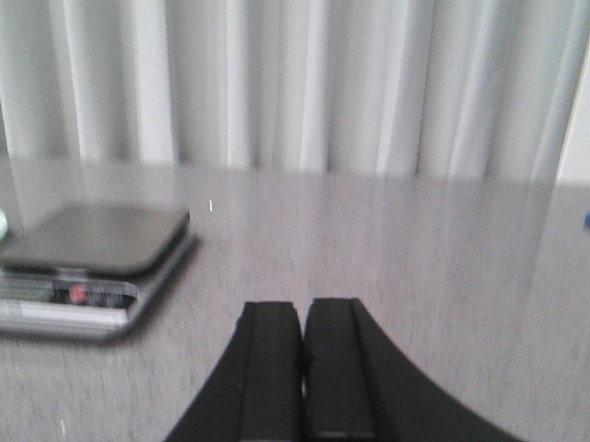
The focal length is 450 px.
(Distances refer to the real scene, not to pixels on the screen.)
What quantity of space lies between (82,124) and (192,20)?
264 mm

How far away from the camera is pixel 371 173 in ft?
2.672

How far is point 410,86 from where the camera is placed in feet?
2.446

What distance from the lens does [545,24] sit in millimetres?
710

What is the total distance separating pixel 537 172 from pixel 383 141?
273 mm

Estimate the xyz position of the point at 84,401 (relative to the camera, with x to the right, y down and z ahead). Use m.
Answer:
(-0.129, 0.119, 0.285)

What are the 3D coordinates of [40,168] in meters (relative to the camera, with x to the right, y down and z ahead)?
(-0.417, -0.070, 0.757)

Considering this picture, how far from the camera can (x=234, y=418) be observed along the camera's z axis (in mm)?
68

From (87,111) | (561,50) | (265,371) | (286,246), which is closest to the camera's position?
(265,371)

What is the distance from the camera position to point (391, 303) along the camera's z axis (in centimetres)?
40.7

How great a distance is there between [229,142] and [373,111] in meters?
0.257

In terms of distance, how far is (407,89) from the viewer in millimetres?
746

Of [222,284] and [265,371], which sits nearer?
[265,371]

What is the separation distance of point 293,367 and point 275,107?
0.737 meters

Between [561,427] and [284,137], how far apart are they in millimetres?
613

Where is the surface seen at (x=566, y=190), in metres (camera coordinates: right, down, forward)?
(0.459, -0.034, 0.767)

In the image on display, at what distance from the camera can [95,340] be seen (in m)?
0.342

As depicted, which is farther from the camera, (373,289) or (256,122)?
(256,122)

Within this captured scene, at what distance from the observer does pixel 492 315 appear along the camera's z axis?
0.397 m

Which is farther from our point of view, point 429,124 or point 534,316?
point 429,124

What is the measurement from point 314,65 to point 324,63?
17mm

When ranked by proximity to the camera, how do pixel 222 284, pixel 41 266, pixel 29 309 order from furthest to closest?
pixel 222 284 → pixel 41 266 → pixel 29 309

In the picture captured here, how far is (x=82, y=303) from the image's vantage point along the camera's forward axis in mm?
348
